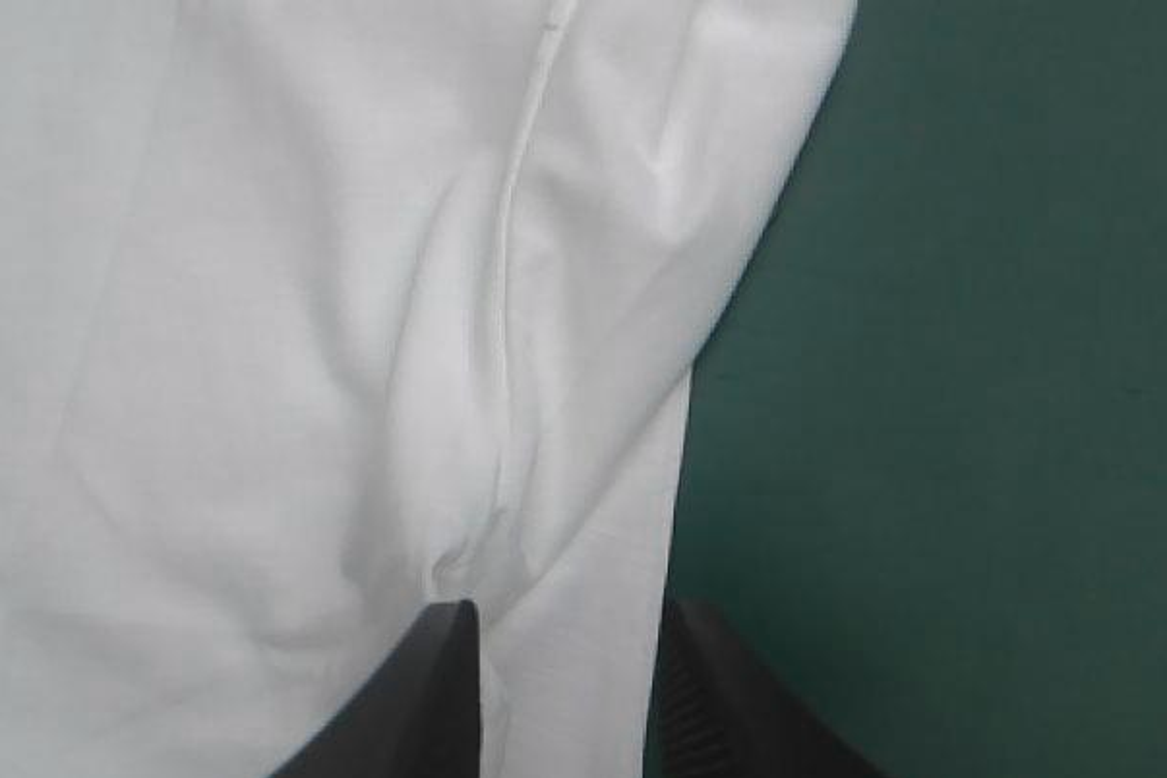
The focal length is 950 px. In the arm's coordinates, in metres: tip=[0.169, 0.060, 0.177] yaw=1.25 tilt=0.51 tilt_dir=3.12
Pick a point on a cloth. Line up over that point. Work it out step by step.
Cloth: at (331, 295)
Spot straight below the gripper: (621, 614)
Offset right in the picture: about -0.071 m
Offset up in the picture: about 0.074 m
Picture right, in the arm's axes = (cos(yaw), sin(yaw)) = (cos(1.25), sin(1.25)) = (0.315, 0.949)
Picture up, in the arm's axes = (-sin(yaw), cos(yaw)) = (-0.949, 0.315)
Move = offset right * picture right + offset up * picture up = -0.071 * (0.315, 0.949) + 0.074 * (-0.949, 0.315) = (-0.093, -0.044) m
Goal = tip + move = (0.169, 0.060) + (-0.093, -0.044) = (0.076, 0.016) m
Distance to move = sqrt((-0.093)^2 + (-0.044)^2) = 0.103 m
Already lined up (within 0.02 m)? 0.103 >= 0.02, so no
